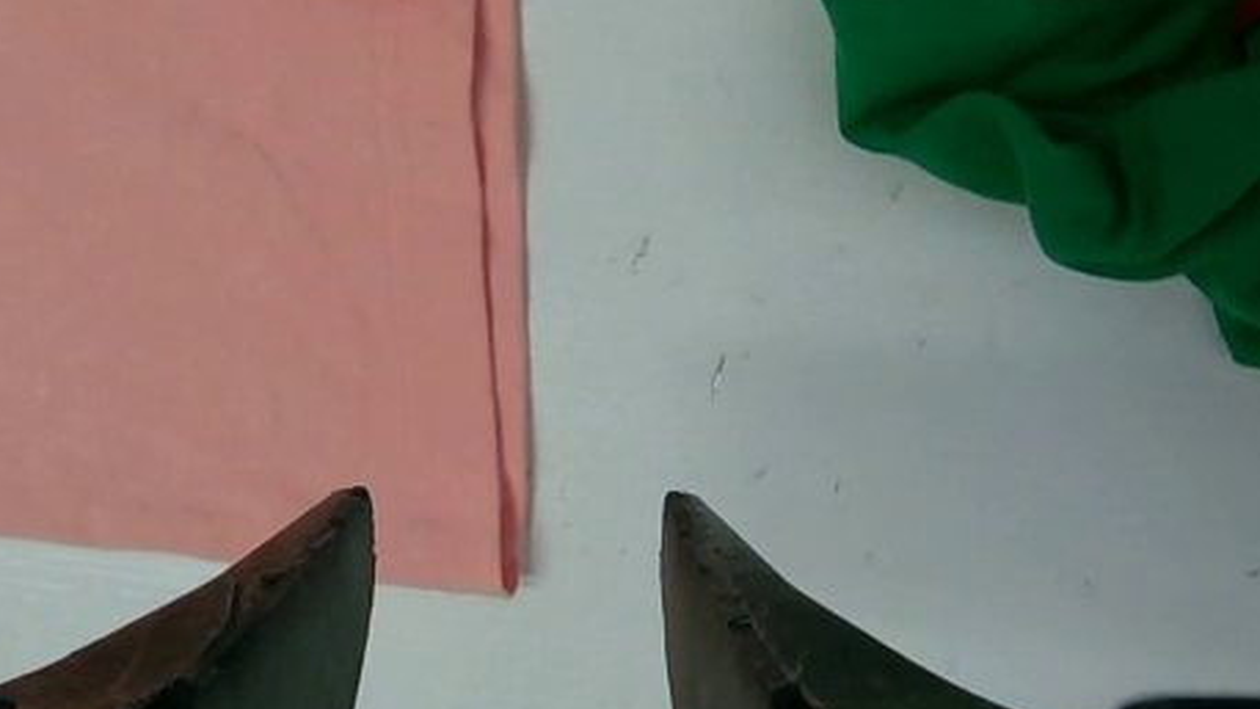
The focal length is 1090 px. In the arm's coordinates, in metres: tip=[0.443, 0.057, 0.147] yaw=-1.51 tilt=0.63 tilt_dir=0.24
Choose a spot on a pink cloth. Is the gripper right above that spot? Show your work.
Pink cloth: pixel (84, 219)
Where the gripper would land: (607, 321)
Gap right in the picture: about -0.139 m
Gap up in the picture: about 0.025 m
Picture right, in the arm's axes = (cos(yaw), sin(yaw)) = (cos(-1.51), sin(-1.51)) = (0.061, -0.998)
Picture up, in the arm's axes = (-sin(yaw), cos(yaw)) = (0.998, 0.061)
Move = gap right * picture right + gap up * picture up = -0.139 * (0.061, -0.998) + 0.025 * (0.998, 0.061) = (0.016, 0.140) m
Goal = tip + move = (0.443, 0.057) + (0.016, 0.140) = (0.459, 0.197) m
Length of the move = sqrt(0.016^2 + 0.140^2) = 0.141 m
Lined up (within 0.02 m)? 0.141 >= 0.02, so no
